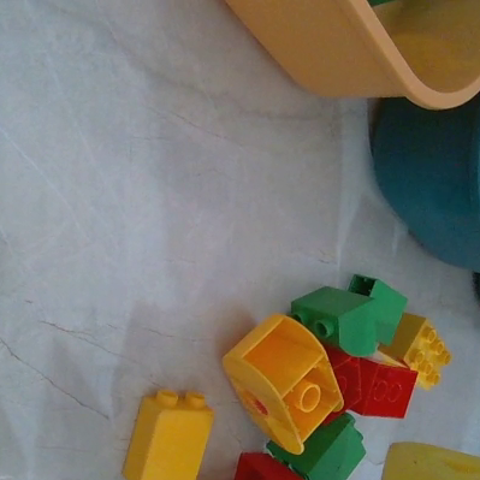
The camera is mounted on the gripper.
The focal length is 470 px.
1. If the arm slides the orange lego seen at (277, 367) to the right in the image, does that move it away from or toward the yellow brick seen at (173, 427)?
Away from
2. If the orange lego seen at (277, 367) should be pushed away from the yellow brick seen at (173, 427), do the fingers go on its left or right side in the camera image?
Left
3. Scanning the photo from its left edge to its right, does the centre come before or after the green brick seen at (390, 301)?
Before
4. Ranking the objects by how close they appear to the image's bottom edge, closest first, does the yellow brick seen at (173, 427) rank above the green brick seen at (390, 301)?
Yes
